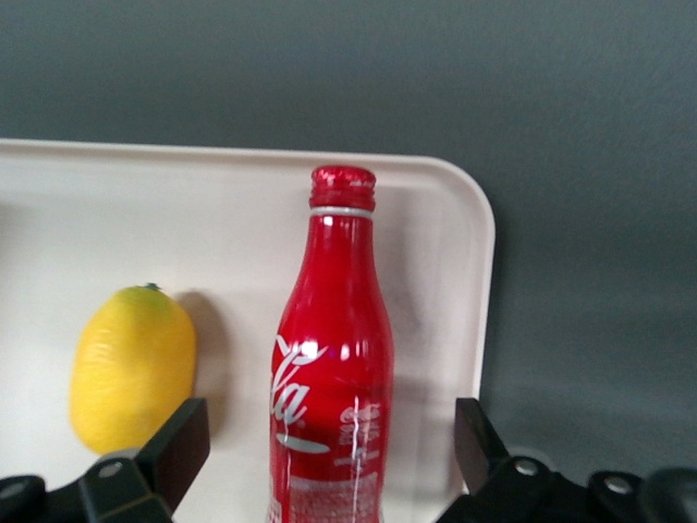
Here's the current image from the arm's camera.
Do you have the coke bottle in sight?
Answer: Yes.
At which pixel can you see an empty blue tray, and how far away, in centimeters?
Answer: Not in frame.
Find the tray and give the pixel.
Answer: (x=218, y=206)
